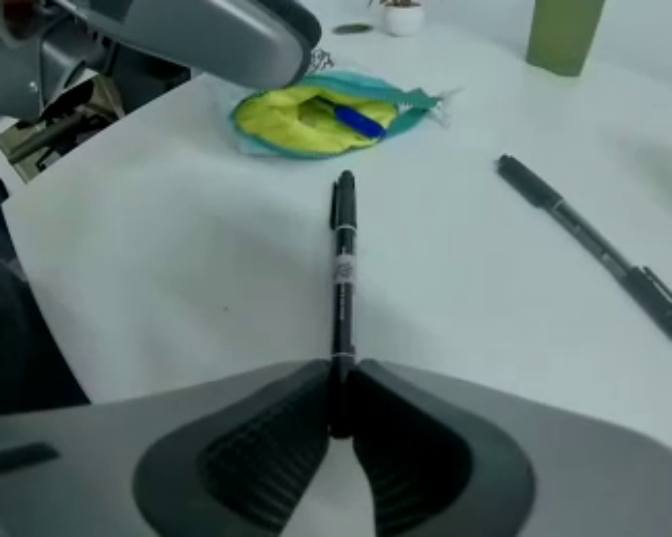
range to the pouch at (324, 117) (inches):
8
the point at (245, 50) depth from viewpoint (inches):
4
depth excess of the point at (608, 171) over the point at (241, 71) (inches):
3
